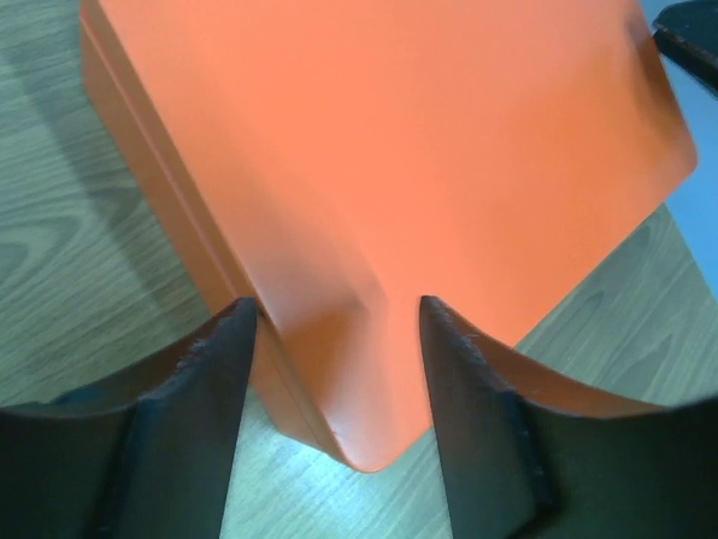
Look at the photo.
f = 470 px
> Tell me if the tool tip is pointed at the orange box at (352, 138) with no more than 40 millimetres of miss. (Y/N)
Y
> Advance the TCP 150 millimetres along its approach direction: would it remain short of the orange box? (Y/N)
N
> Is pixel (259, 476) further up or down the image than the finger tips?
down
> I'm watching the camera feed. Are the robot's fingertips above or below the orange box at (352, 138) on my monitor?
below
